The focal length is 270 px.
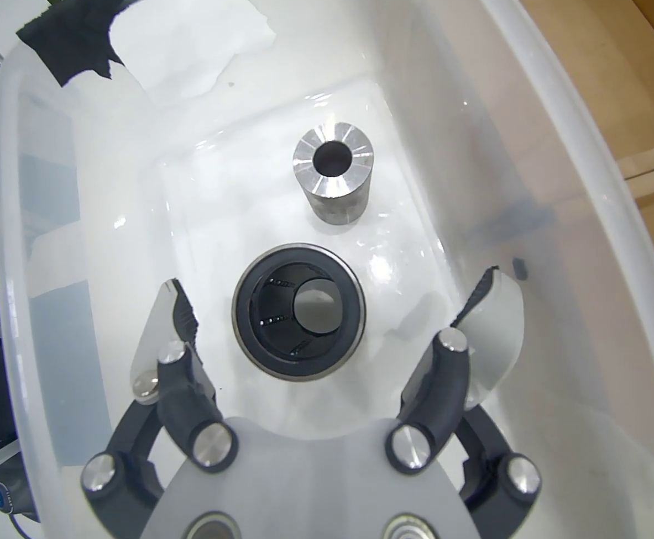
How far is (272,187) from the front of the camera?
179 mm

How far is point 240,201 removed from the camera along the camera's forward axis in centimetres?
18.1

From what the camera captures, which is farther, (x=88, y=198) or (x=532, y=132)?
(x=88, y=198)

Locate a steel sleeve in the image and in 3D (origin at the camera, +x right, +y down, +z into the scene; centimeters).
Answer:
(335, 174), at (0.4, -4.7, 13.0)

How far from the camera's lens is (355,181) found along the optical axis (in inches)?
4.67

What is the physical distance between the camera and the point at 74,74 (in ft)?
0.380

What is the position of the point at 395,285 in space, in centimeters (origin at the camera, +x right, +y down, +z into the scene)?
(4.1, 1.0, 16.2)

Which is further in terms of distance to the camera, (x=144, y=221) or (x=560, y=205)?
(x=144, y=221)

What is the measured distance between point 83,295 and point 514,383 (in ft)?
0.954

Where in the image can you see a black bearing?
(298,319)

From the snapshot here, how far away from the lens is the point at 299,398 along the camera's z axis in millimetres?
166

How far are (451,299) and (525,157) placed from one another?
9.2 centimetres

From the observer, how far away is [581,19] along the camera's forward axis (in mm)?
155

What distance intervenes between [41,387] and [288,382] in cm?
20.8

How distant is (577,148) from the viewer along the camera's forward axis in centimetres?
6.5

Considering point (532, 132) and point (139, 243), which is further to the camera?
point (139, 243)

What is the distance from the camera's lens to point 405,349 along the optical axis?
6.25 inches

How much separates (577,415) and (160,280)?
0.234 metres

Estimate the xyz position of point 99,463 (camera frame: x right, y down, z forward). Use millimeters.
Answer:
(-59, 50, 63)
